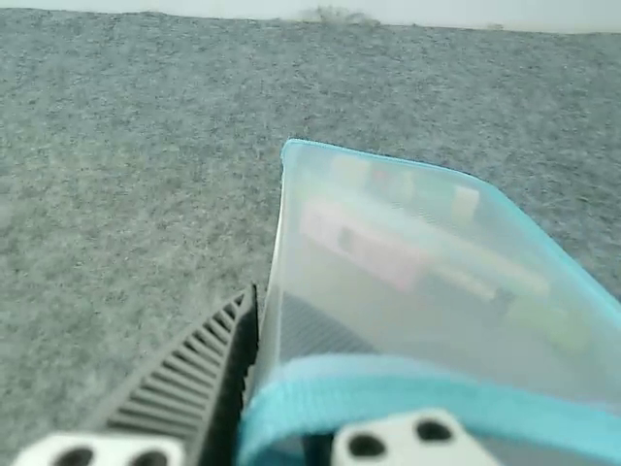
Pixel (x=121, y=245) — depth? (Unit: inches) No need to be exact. 9 inches or so.
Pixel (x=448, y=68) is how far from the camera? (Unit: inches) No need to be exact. It's 13 inches away.
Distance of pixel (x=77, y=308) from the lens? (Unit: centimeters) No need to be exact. I'd estimate 20 centimeters.
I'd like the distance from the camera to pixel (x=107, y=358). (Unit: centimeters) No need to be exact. 19 centimeters, roughly.
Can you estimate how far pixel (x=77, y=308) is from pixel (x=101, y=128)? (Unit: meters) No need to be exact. My estimate is 0.12 meters.
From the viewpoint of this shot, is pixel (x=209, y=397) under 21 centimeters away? Yes
